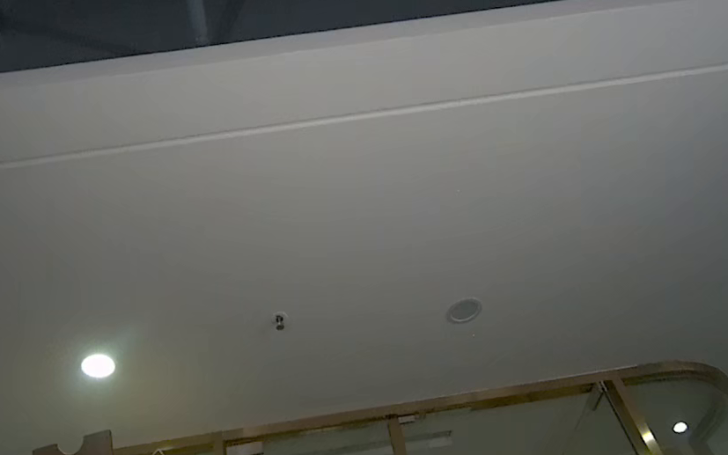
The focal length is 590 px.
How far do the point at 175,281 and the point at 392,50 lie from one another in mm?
979

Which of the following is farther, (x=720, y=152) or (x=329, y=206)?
(x=720, y=152)

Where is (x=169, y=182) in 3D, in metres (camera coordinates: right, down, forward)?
(-0.562, -0.117, 1.654)

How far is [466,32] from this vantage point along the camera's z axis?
1.565 meters

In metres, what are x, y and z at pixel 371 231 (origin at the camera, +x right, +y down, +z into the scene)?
(0.014, 0.018, 1.954)

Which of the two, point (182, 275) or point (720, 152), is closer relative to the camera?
point (182, 275)

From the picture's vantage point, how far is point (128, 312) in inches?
76.94

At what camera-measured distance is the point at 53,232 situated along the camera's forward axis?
1681mm

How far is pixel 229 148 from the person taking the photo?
162.8 cm

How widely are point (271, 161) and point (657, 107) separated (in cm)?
114.8

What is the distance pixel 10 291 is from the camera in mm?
1784

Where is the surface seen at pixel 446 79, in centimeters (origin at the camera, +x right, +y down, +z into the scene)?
(21.1, -36.8, 164.1)

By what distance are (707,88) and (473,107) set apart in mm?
707

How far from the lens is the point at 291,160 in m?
1.698

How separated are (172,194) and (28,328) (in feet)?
2.454

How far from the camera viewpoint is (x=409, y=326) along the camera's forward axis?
7.624 feet

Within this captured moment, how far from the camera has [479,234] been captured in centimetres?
206.2

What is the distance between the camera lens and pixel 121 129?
152.3 cm

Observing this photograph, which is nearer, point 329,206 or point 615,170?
point 329,206

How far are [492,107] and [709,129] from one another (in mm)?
746

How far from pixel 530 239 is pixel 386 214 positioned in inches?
21.94
